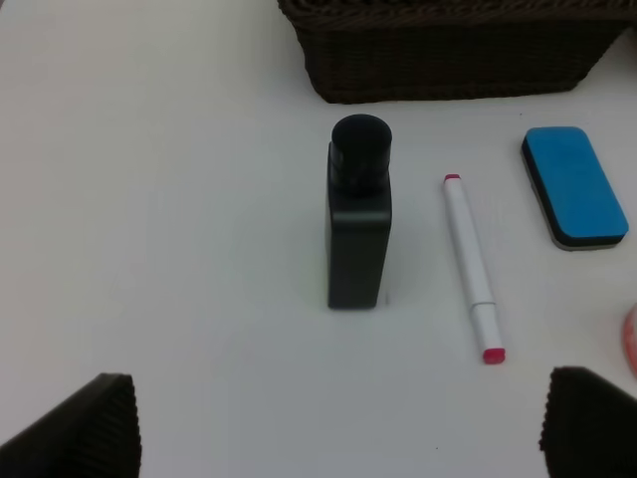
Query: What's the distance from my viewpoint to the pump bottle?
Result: The depth is 333 millimeters.
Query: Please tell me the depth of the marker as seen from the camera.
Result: It's about 421 millimeters away.
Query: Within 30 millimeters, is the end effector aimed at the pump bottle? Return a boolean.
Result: false
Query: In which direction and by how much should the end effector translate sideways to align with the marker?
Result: I'd say 102 millimeters right.
